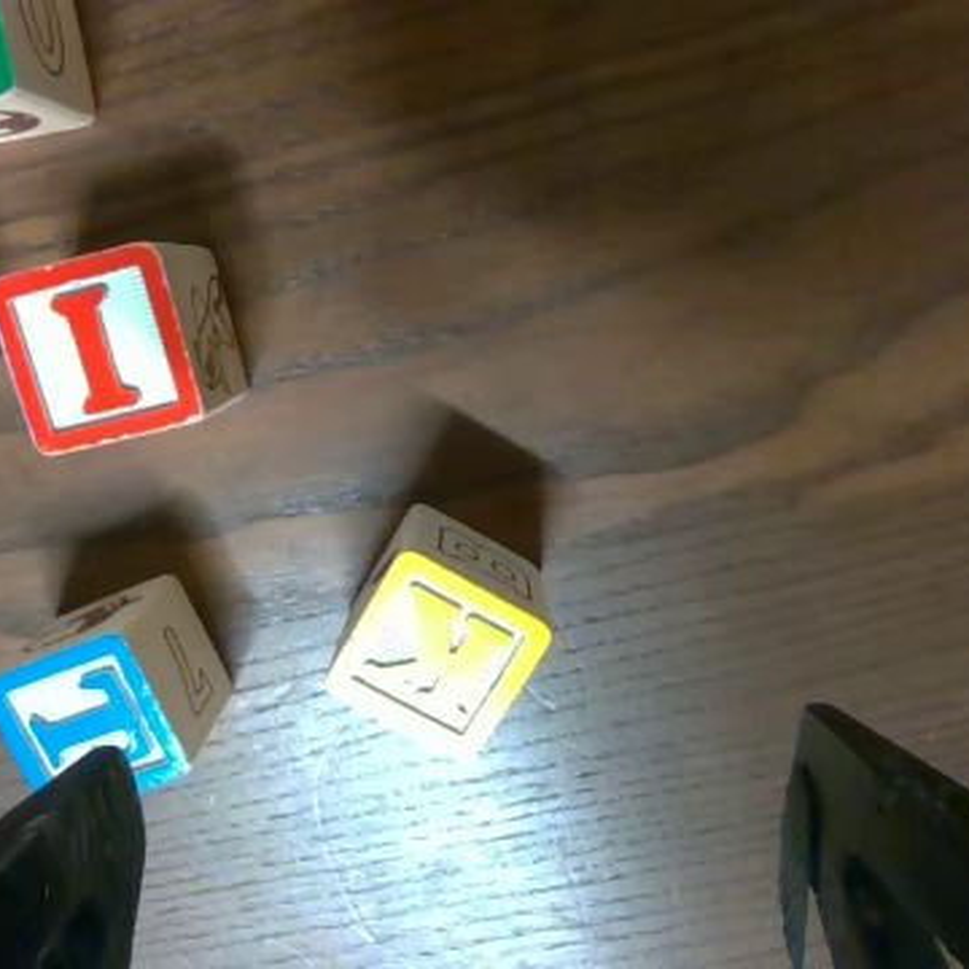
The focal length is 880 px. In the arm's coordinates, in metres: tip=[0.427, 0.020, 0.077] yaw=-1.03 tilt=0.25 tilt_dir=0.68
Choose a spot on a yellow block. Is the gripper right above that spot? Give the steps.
Yellow block: pixel (442, 647)
Where the gripper would land: (451, 625)
Gap right in the image ≈ -0.001 m
Gap up in the image ≈ -0.004 m
Image right, in the arm's axes = (cos(yaw), sin(yaw)) = (cos(-1.03), sin(-1.03)) = (0.515, -0.857)
Image up, in the arm's axes = (-sin(yaw), cos(yaw)) = (0.857, 0.515)
Move = gap right × image right + gap up × image up = -0.001 × (0.515, -0.857) + (-0.004) × (0.857, 0.515) = (-0.004, -0.001) m
New position = tip + move = (0.427, 0.020) + (-0.004, -0.001) = (0.423, 0.019) m
Distance to move = √((-0.004)² + (-0.001)²) = 0.004 m
Lined up (within 0.02 m)? 0.004 < 0.02, so yes
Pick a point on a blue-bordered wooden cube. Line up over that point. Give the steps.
Blue-bordered wooden cube: pixel (119, 685)
Where the gripper would land: (451, 625)
Gap right in the image ≈ -0.059 m
Gap up in the image ≈ -0.012 m
Image right, in the arm's axes = (cos(yaw), sin(yaw)) = (cos(-1.03), sin(-1.03)) = (0.515, -0.857)
Image up, in the arm's axes = (-sin(yaw), cos(yaw)) = (0.857, 0.515)
Move = gap right × image right + gap up × image up = -0.059 × (0.515, -0.857) + (-0.012) × (0.857, 0.515) = (-0.041, 0.044) m
New position = tip + move = (0.427, 0.020) + (-0.041, 0.044) = (0.386, 0.064) m
Distance to move = √((-0.041)² + 0.044²) = 0.060 m
Lined up before moving (within 0.02 m)? 0.060 ≥ 0.02, so no
